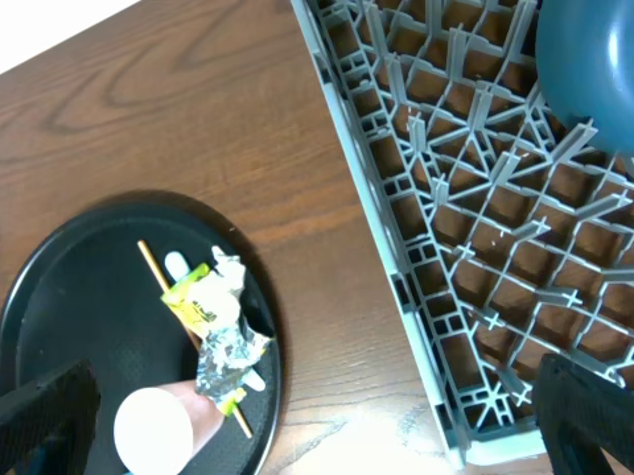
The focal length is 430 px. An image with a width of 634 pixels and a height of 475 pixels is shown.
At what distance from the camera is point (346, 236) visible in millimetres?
426

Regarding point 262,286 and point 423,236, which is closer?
point 423,236

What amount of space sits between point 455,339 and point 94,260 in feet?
1.323

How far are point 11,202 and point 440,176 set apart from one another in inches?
20.79

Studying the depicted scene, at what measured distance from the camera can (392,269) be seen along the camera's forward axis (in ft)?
1.031

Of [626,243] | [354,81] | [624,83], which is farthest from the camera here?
[354,81]

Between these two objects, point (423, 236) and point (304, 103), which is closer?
point (423, 236)

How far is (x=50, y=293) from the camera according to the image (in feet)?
1.668

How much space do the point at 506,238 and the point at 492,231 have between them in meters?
0.013

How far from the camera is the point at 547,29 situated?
0.298 m

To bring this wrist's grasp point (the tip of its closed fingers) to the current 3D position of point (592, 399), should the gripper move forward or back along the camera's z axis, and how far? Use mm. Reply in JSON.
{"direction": "back", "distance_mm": 22}

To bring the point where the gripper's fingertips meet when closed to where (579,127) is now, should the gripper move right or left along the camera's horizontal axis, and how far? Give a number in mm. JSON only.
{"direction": "right", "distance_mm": 182}

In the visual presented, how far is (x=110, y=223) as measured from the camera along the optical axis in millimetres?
490

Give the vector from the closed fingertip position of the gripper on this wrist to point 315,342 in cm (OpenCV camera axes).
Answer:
(-0.1, 6.9, 32.9)

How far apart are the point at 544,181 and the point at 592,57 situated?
11.5cm

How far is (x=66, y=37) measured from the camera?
0.545 m

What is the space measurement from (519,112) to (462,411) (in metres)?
0.264

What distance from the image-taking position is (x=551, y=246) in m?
0.363

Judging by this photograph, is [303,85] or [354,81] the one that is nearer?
[354,81]

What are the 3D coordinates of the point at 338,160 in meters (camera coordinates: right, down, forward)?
(0.022, -0.079, 0.436)

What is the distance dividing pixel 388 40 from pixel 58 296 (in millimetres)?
467

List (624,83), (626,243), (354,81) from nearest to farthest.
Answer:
1. (624,83)
2. (626,243)
3. (354,81)

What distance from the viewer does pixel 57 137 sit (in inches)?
21.04

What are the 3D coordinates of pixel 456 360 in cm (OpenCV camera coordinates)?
(12.3, 10.9, 37.7)

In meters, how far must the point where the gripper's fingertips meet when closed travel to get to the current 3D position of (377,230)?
0.241

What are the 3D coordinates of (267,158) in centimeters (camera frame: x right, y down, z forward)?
(-5.2, -8.4, 45.7)

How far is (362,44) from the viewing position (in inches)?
16.62
